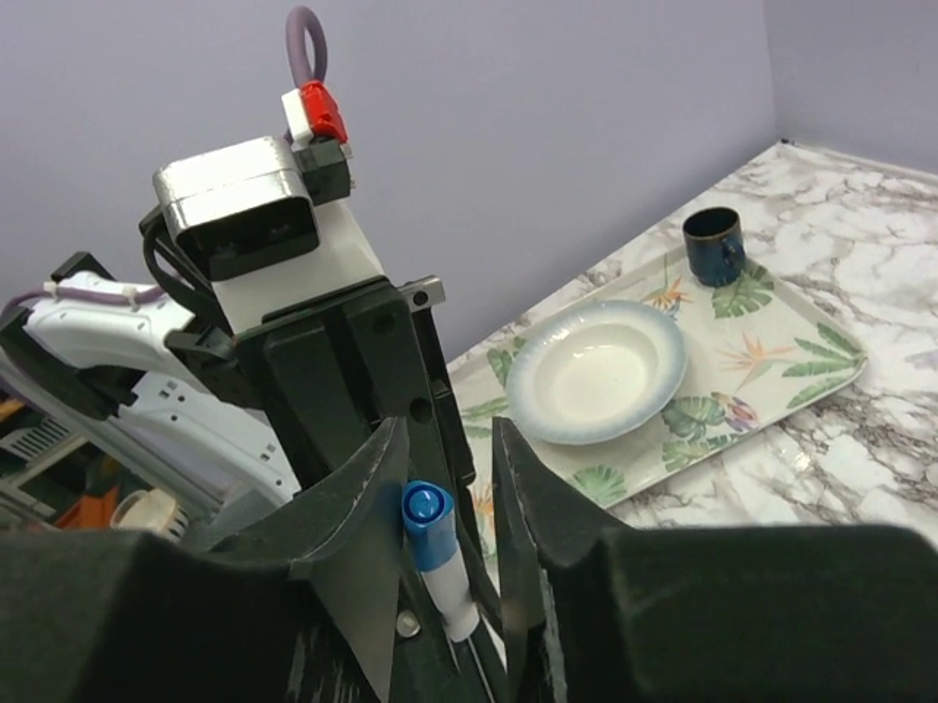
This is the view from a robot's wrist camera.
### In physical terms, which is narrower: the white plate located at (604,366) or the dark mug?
dark mug

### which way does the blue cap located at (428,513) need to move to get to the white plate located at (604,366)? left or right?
right

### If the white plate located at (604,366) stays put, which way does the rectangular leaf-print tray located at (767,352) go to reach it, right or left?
left

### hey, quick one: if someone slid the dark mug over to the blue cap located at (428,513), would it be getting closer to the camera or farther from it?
closer

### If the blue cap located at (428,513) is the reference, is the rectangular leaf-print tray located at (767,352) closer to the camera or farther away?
farther

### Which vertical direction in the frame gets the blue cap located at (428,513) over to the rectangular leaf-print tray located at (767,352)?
up

